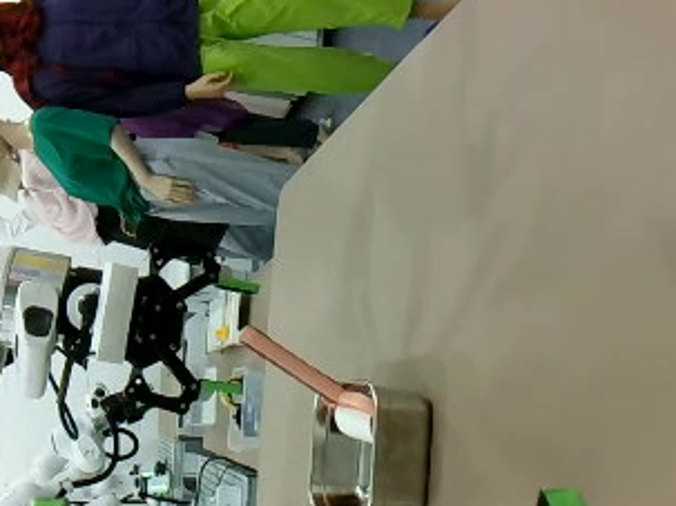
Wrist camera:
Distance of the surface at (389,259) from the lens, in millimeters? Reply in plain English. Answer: From where the picture was taken, the surface at (389,259) is about 835 millimeters away.
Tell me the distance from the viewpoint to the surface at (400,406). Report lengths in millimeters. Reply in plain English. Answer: The distance between the lens and the surface at (400,406) is 661 millimeters.
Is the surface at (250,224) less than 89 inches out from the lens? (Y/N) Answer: N
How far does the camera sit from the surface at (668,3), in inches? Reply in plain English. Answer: The camera is separated from the surface at (668,3) by 17.3 inches.
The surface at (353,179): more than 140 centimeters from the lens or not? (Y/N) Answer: N
